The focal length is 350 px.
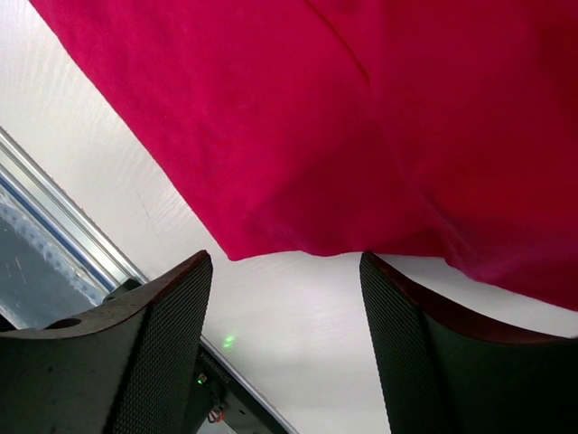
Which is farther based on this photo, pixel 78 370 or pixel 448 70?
pixel 448 70

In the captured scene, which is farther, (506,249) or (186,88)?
(186,88)

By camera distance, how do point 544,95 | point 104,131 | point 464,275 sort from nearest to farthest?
point 544,95
point 464,275
point 104,131

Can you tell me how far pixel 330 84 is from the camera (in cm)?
10.9

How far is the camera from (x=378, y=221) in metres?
0.132

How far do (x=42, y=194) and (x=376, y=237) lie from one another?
25.7 centimetres

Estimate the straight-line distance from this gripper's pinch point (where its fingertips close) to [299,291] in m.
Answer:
0.042

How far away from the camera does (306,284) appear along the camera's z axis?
0.178m

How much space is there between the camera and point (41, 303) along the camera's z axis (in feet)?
1.443

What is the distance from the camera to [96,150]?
0.654ft

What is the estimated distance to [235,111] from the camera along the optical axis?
0.428 ft

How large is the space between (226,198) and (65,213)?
0.179 m

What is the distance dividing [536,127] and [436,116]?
0.025 metres

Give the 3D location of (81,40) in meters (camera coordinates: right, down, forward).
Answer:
(-0.083, -0.070, 0.139)

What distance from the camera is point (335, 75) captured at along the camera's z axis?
10.6 centimetres

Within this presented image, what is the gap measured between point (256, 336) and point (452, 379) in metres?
0.188

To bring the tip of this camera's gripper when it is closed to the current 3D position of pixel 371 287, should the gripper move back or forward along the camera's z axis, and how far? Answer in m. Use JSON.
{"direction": "back", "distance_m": 0.024}

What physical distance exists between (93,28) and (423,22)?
0.392ft

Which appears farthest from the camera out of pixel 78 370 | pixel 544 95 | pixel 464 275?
pixel 464 275

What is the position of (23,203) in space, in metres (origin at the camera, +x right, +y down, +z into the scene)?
(-0.219, -0.010, 0.287)

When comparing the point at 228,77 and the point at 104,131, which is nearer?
the point at 228,77

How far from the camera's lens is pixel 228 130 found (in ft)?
0.448

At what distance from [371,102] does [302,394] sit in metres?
0.220

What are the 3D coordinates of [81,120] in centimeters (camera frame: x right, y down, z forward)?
(-11.3, -5.2, 19.0)

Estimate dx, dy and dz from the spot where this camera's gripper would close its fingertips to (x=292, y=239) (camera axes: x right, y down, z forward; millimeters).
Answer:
(4, -8, 8)

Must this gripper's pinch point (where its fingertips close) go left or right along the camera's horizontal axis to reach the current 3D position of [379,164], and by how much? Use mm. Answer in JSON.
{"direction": "right", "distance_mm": 33}

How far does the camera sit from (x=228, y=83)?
0.411ft
